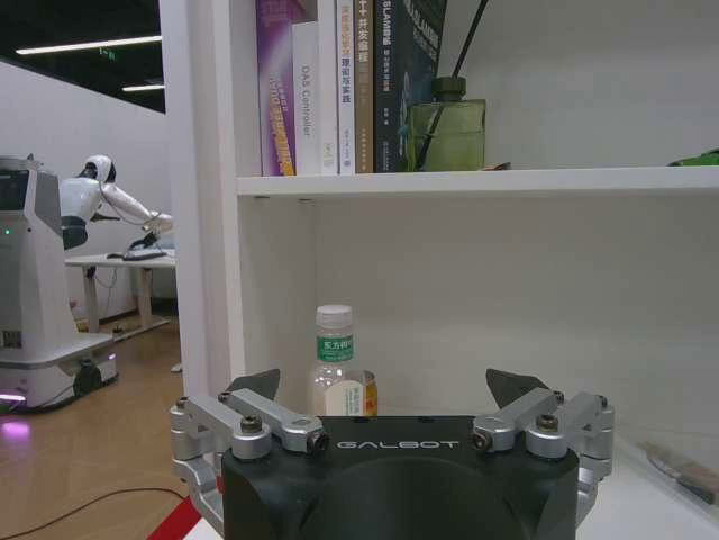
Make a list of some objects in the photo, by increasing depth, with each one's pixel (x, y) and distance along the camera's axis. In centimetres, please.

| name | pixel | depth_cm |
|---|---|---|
| book | [365, 24] | 46.2 |
| white desk | [636, 502] | 47.2 |
| clear plastic bottle | [334, 392] | 47.5 |
| book | [345, 113] | 48.0 |
| green object | [334, 350] | 48.3 |
| book | [305, 35] | 48.5 |
| book | [328, 133] | 48.8 |
| book | [274, 18] | 49.1 |
| book | [408, 33] | 49.7 |
| green glass bottle | [447, 133] | 51.6 |
| white robot | [45, 361] | 231.8 |
| white desk | [88, 263] | 317.9 |

